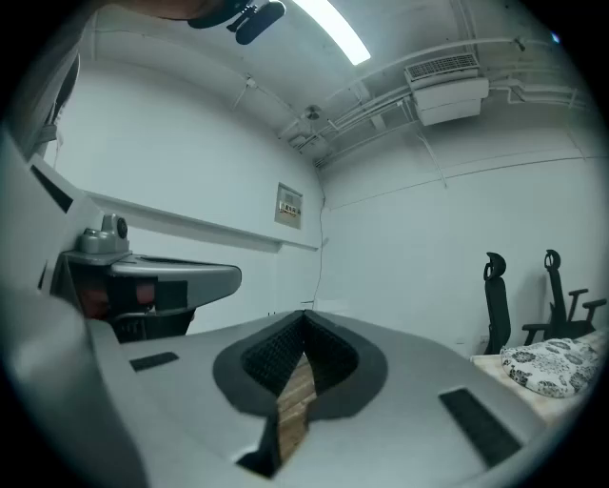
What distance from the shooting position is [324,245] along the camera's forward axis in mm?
2149

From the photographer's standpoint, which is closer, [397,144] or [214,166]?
[214,166]

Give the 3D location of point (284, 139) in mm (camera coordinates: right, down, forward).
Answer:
(-307, -1505, 1812)

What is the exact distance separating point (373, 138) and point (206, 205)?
2.281 m

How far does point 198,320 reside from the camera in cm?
100.8

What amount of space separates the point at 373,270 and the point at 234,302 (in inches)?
61.14

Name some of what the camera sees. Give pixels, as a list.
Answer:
- cushion (555, 369)

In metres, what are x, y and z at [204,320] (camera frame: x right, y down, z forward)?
(-0.905, 0.692, 1.042)

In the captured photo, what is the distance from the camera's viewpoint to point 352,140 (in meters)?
1.937

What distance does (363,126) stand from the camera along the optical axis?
1.704 metres

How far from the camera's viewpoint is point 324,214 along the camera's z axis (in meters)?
2.182

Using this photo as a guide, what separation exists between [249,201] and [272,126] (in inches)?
47.17

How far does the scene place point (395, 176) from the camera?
154.3cm

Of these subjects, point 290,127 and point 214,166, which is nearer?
point 214,166

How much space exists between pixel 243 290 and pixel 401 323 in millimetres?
1696

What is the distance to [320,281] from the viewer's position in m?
2.086

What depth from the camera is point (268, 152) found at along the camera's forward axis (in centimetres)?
159.9

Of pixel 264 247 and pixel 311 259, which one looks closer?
pixel 264 247
